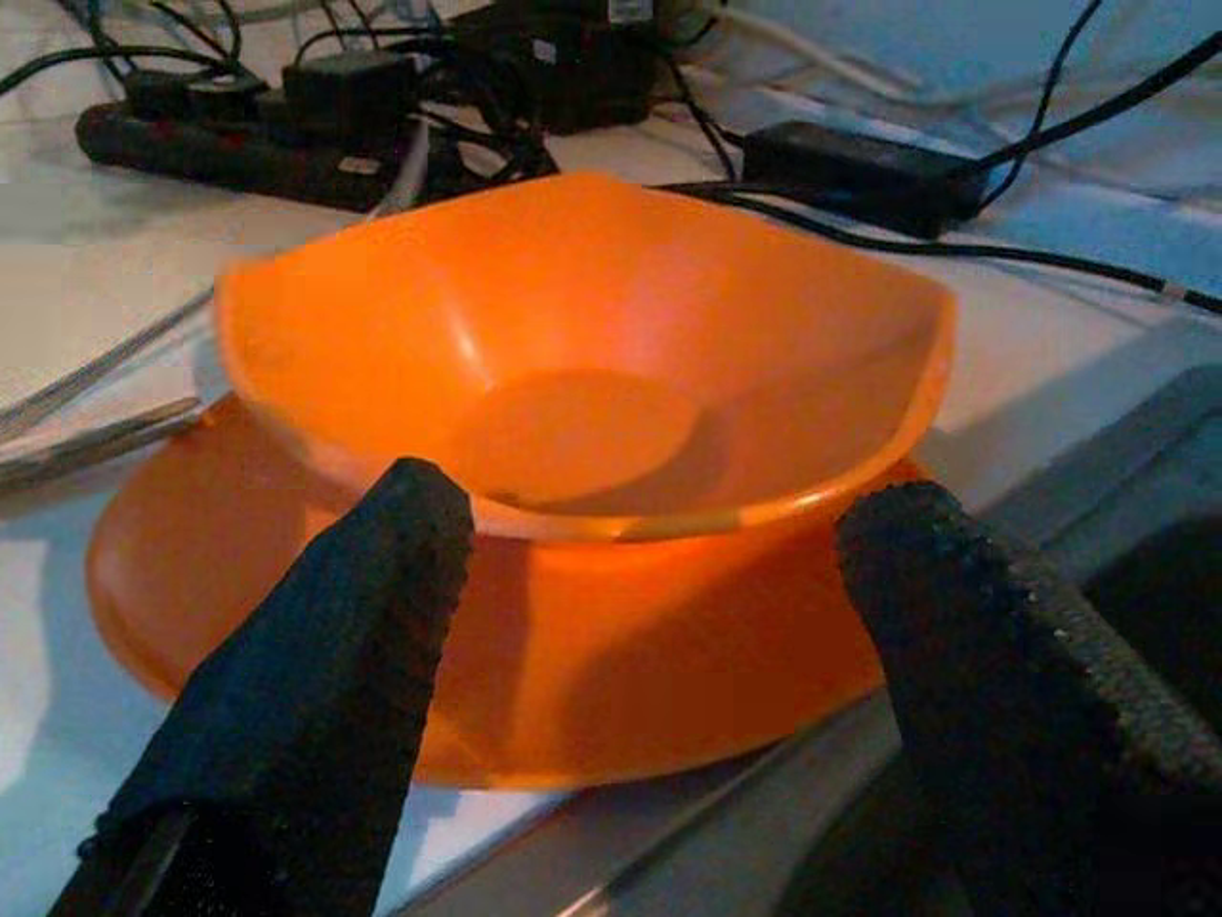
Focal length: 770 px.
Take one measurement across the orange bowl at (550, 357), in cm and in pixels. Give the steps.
Actual size ≈ 17.6 cm
Edge pixels: (224, 357), (949, 357)
Apparent size = 949 - 224 = 725 px
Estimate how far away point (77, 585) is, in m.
0.20
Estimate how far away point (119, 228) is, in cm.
40.9
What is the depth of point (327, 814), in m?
0.06
